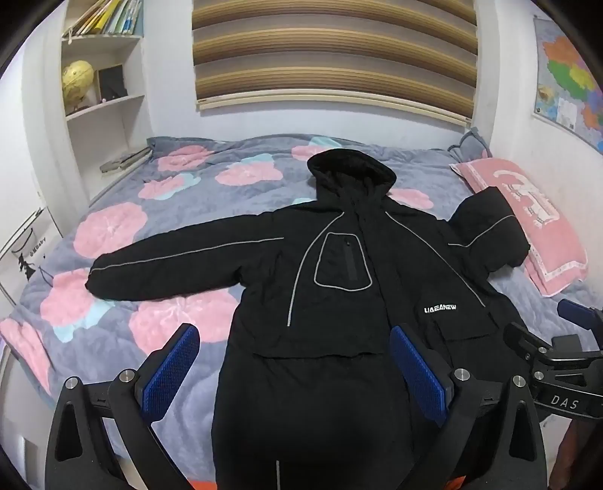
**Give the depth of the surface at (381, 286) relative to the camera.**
around 0.391 meters

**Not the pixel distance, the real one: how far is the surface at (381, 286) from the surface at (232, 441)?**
around 0.335 meters

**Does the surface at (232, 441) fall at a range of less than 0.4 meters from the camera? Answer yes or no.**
yes

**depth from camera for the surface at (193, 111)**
around 0.885 meters

